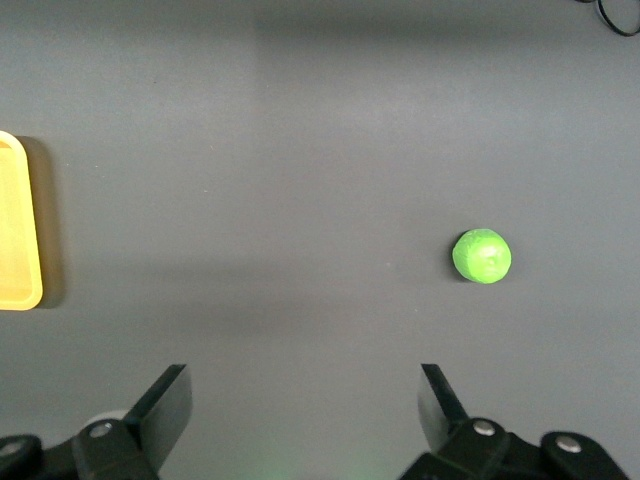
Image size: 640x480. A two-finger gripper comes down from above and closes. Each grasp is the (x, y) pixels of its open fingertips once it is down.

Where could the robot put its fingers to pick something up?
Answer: [[461, 282], [499, 228]]

